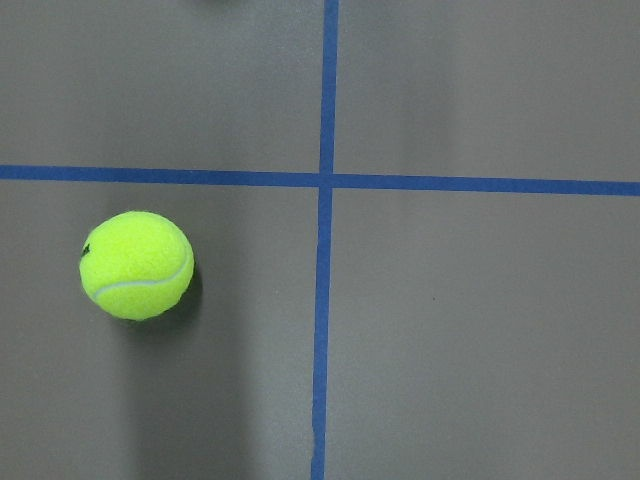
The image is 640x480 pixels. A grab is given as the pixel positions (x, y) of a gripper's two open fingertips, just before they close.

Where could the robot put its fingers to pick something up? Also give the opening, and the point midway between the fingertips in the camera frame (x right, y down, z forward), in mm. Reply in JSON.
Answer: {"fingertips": [[121, 197], [165, 328]], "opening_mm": 89, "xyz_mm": [-114, 16, 298]}

